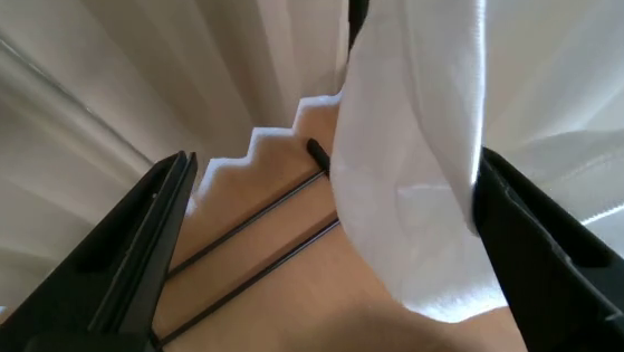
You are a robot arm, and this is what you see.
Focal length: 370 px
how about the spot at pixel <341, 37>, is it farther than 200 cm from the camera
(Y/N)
N
